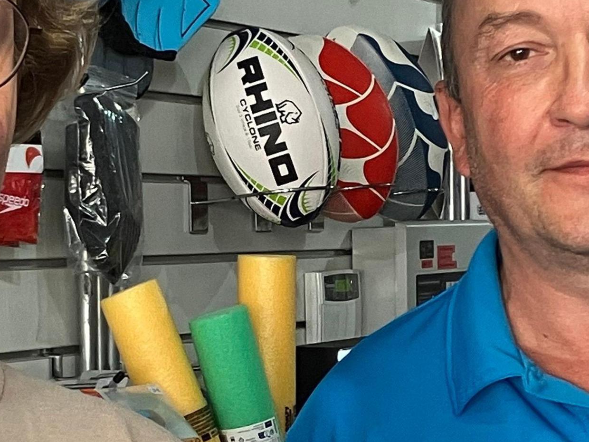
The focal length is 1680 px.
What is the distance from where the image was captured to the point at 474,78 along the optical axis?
1.75 metres

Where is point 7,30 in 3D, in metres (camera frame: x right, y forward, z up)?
(-0.21, 1.20, 0.14)

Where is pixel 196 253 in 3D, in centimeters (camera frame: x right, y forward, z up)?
(-21, 356, -7)

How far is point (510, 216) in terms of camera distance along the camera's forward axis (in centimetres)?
170

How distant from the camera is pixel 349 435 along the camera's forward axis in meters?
1.79

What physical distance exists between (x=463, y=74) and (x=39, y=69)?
546 mm

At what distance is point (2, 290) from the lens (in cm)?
302

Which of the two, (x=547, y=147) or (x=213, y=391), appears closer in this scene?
(x=547, y=147)

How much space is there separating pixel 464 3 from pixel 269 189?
1607 millimetres

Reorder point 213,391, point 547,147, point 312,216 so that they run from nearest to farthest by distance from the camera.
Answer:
point 547,147, point 213,391, point 312,216

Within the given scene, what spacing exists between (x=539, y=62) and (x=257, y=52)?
1711mm

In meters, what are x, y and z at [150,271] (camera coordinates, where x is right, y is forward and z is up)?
(-0.29, 3.41, -0.10)

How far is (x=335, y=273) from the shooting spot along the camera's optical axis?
3945mm

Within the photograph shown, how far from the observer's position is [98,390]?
2781 millimetres

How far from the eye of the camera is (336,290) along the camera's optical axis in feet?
12.9

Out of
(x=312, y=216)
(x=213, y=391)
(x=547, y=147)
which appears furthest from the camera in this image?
(x=312, y=216)

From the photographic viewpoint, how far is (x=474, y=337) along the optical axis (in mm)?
1761

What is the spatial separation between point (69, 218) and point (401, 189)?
3.38 ft

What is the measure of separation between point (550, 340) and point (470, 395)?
0.35 ft

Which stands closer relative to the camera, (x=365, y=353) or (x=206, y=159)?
(x=365, y=353)

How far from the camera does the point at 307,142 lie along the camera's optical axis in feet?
10.9

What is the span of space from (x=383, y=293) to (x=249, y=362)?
133 centimetres
